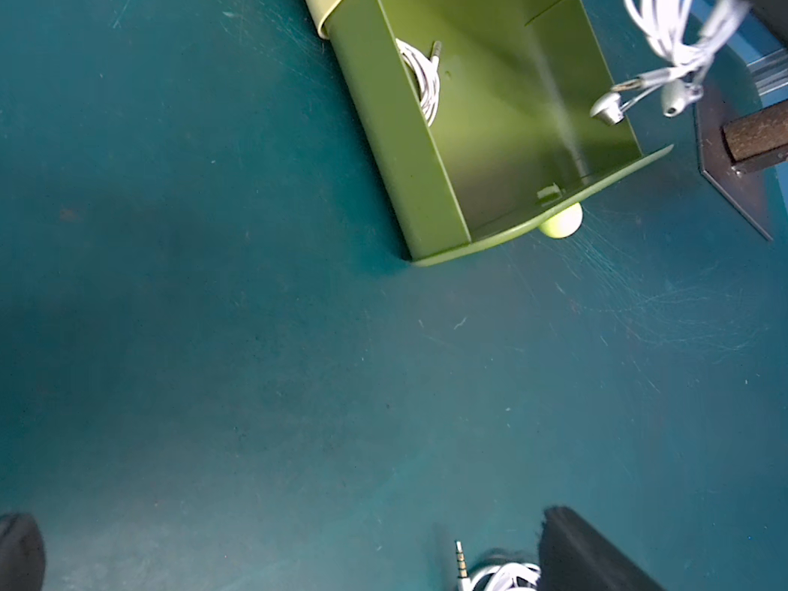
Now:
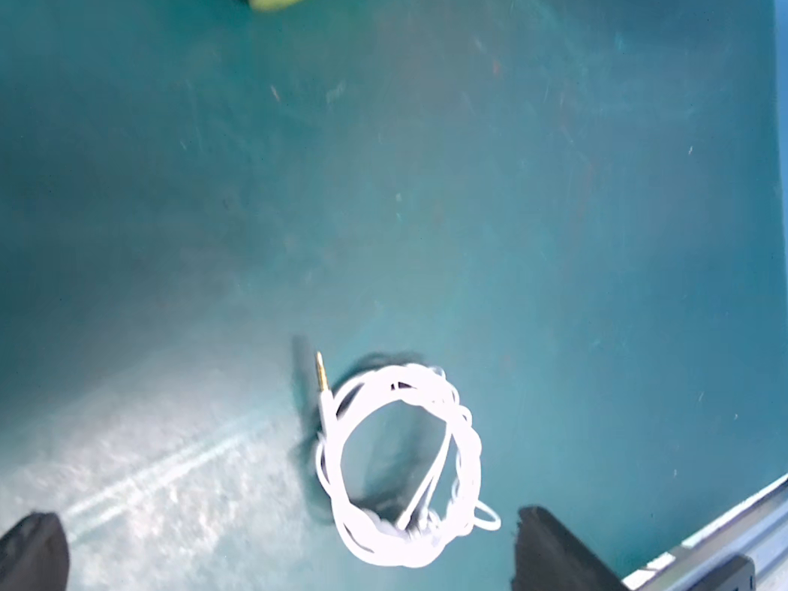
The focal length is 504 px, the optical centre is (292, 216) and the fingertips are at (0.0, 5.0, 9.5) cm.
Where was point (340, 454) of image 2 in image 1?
out of view
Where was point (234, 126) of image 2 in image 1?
[395, 347]
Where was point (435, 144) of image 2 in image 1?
[534, 367]
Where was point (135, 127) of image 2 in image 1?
[333, 344]
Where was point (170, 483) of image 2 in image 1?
out of view
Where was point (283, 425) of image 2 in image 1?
out of view
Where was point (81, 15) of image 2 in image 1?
[308, 267]
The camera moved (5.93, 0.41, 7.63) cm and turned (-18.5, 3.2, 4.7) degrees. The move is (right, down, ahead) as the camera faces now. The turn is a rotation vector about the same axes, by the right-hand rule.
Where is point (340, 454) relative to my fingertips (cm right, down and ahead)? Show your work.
Match in image 1: out of view, so can't triangulate
Estimated depth ≈ 19.3 cm
Right of the camera ≈ 1.8 cm
Down from the camera ≈ 8.5 cm
Offset = (right, down, depth) - fingertips = (1.8, 8.5, 19.3) - (0.0, 5.0, 9.5) = (1.8, 3.5, 9.8) cm
Would closing now pinch that exact spot? no
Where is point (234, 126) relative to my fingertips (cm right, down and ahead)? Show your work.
Match in image 1: (395, 347)
Lens distortion: small
Without the rotation = (395, 347) rotated by (18.5, -3.2, -4.7) degrees = (367, 174)
Parallax in x = 367 - 234 = 133 px
Pixels from centre = 367 - 292 = 75 px
Depth = (focal length × move right - pixels from centre × move ahead) / parallax = (504 × 5.93 - 75 × 7.63) / 133 = (2988.72 - 572.25) / 133 = 2416.47 / 133 = 18.2 cm
Right of the camera ≈ -2.1 cm
Down from the camera ≈ -3.0 cm
Offset = (right, down, depth) - fingertips = (-2.1, -3.0, 18.2) - (0.0, 5.0, 9.5) = (-2.1, -8.0, 8.7) cm
Would closing now pinch that exact spot? no
